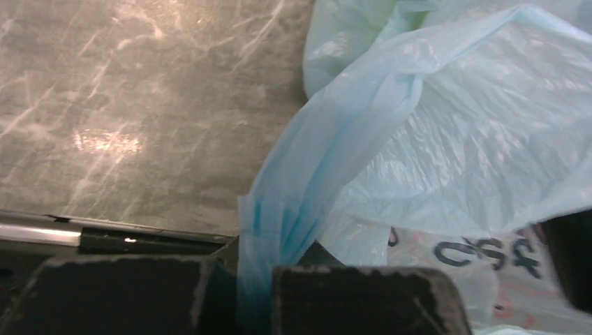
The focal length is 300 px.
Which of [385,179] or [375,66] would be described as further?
[385,179]

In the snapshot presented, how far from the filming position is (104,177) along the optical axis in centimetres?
18.0

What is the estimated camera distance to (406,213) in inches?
9.31

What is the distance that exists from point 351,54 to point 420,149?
9.1 centimetres

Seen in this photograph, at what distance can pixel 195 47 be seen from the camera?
169mm

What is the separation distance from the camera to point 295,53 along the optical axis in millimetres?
185

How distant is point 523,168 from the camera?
237 millimetres

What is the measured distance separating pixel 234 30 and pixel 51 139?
0.119 meters

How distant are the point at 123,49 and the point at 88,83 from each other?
0.027 m

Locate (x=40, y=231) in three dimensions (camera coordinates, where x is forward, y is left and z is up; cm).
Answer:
(17.9, 15.4, -3.7)

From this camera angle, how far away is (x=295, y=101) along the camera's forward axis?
195 mm

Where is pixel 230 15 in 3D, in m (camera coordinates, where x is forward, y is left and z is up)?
(0.168, 0.037, 0.087)

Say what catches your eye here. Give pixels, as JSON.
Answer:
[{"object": "bag", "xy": [293, 202]}]

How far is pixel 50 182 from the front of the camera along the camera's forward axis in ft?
0.568

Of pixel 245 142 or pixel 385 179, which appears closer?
pixel 245 142

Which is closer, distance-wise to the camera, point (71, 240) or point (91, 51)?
point (91, 51)

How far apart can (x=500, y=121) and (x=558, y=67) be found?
53 mm

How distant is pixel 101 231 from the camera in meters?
0.191
